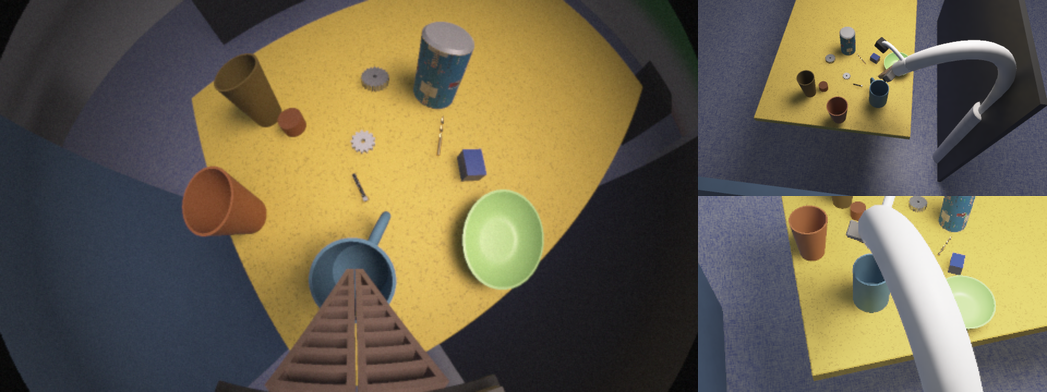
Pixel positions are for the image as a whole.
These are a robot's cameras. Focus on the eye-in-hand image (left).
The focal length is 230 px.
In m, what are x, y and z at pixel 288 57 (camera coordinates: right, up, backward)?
(-0.118, 0.271, -0.388)

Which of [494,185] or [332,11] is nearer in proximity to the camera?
[494,185]

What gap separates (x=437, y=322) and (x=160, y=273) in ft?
1.97

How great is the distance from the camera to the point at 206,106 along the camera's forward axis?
0.39m

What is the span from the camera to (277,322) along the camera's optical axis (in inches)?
10.91

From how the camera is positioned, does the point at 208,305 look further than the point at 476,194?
Yes

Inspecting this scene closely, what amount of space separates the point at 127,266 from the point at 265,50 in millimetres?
561

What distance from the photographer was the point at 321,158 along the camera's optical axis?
1.064 ft

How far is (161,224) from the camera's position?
0.51m

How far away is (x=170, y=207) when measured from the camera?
58.2 cm

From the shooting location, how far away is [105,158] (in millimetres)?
1419

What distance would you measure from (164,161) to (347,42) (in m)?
1.51

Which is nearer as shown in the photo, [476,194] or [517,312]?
[476,194]

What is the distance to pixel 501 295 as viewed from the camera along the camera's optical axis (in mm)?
247

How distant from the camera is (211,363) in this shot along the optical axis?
1.273ft

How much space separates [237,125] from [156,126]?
168.5 centimetres

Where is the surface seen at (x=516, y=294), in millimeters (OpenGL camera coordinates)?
(600, -354, -632)
